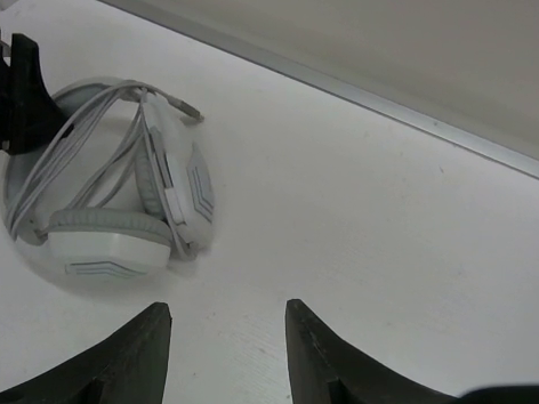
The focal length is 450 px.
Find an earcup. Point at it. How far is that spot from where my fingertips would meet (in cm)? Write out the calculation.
Where the fingertips would meet: at (227, 310), depth ≈ 14.9 cm
Earcup: at (93, 219), depth ≈ 35.5 cm
Forward = object depth − fingertip depth = 35.5 − 14.9 = 20.6 cm
Right of the fingertips ≈ -11.3 cm
Down from the fingertips ≈ -4.5 cm
Total distance = √(forward² + right² + down²) = √(20.6² + (-11.3)² + (-4.5)²) = 23.9 cm
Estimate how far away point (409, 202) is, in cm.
46.6
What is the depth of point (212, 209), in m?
0.42
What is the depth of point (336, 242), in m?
0.45
